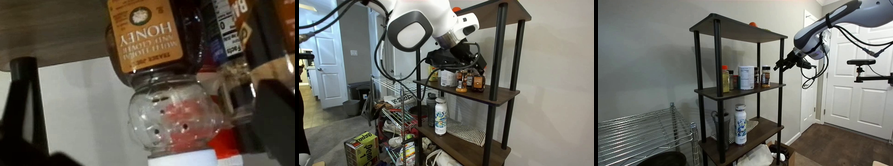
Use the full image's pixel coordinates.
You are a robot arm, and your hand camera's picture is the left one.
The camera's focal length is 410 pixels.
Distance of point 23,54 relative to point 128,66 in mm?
~192 millimetres.

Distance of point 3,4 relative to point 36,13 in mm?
~31 millimetres.

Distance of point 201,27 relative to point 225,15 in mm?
~36 millimetres.

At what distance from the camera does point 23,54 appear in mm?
~407 millimetres.

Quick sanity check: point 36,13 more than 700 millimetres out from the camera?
No.

